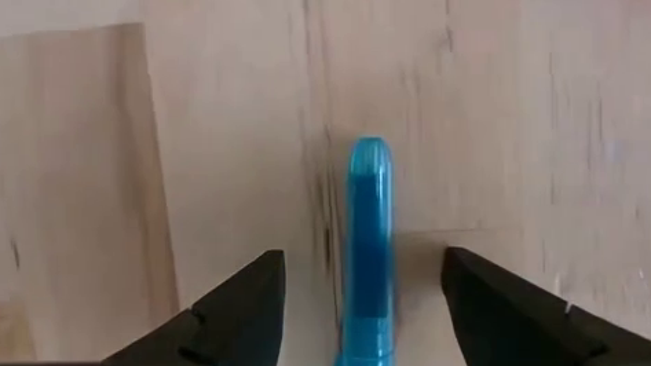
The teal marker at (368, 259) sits 0.096 m from the camera.
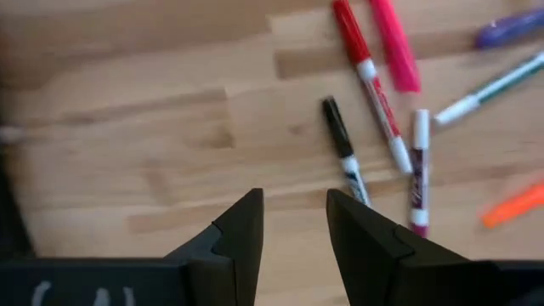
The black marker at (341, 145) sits 0.209 m from the camera.
